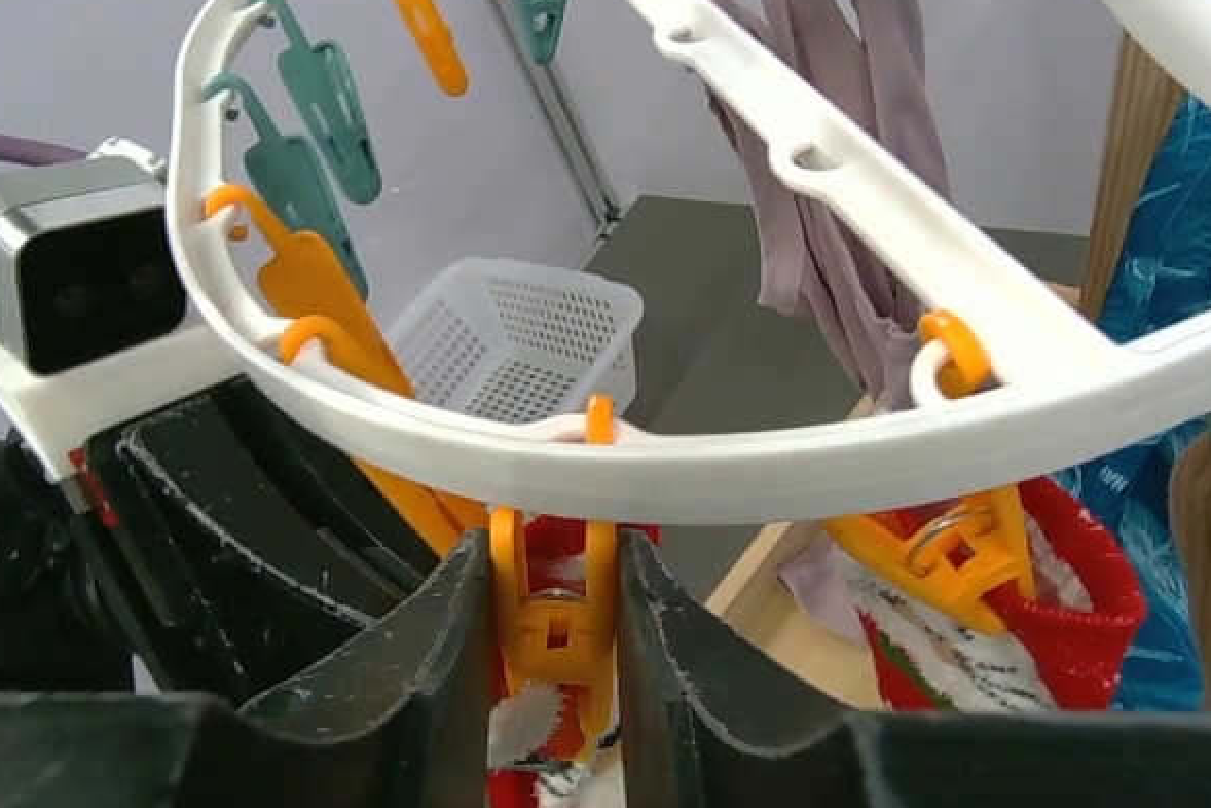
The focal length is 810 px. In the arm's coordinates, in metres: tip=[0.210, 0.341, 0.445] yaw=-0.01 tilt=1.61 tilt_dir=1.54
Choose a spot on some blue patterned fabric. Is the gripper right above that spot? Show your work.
Blue patterned fabric: pixel (1177, 272)
Going straight down, the gripper lands at: (559, 548)
Offset right in the image ~ 0.197 m
Offset up in the image ~ 0.168 m
Image right, in the arm's axes = (cos(yaw), sin(yaw)) = (cos(-0.01), sin(-0.01)) = (1.000, -0.010)
Image up, in the arm's axes = (-sin(yaw), cos(yaw)) = (0.010, 1.000)
Move = offset right * image right + offset up * image up = 0.197 * (1.000, -0.010) + 0.168 * (0.010, 1.000) = (0.199, 0.166) m
New position = tip + move = (0.210, 0.341) + (0.199, 0.166) = (0.409, 0.507) m
Distance to move = sqrt(0.199**2 + 0.166**2) = 0.259 m
Lined up (within 0.02 m)? 0.259 >= 0.02, so no
